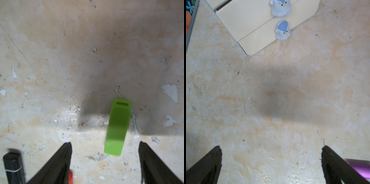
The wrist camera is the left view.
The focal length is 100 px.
- on the wrist cam picture how far up or down is the green drive at [118, 125] from where the fingers aim
Round it.
- 0.02m up
- From the camera, how far is the green drive at [118, 125]? Round it.
- 0.09m
